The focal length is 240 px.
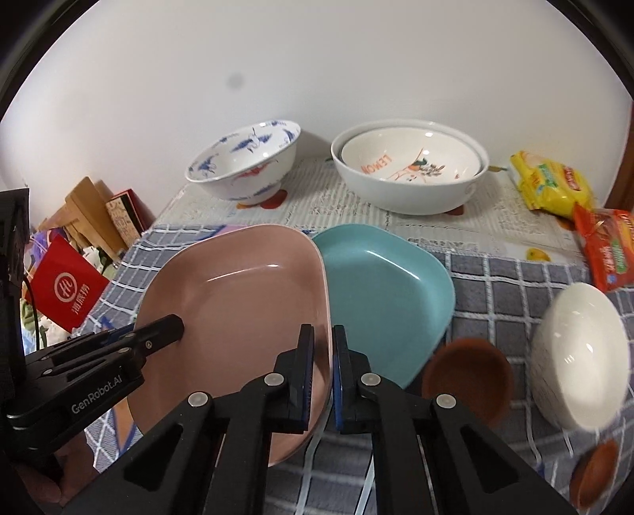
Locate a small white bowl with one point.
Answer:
[578, 357]

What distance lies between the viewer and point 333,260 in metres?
0.236

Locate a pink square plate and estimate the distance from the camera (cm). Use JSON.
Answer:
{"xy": [246, 301], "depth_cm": 15.8}

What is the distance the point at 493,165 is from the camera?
317mm

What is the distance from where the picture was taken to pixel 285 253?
0.160 m

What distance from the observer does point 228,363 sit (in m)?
0.137

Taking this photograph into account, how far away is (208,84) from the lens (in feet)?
1.028

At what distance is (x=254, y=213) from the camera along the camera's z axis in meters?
0.330

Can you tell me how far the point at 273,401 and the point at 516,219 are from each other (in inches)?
13.23

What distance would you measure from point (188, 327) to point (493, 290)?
263 millimetres

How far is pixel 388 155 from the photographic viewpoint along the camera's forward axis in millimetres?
328

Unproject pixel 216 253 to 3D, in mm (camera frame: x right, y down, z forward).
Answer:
(-78, -12, 169)

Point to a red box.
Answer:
(65, 285)

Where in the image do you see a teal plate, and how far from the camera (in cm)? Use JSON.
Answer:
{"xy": [384, 293], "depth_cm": 21.3}

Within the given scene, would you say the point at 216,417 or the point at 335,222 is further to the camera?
the point at 335,222

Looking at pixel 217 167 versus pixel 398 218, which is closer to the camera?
pixel 398 218

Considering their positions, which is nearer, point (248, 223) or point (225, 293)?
point (225, 293)

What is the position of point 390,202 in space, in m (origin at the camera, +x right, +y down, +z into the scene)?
(0.070, -0.069, 0.237)

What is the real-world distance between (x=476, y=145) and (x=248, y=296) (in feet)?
1.048

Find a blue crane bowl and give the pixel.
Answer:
[246, 166]

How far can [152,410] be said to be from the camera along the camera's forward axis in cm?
11.1

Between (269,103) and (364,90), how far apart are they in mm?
159
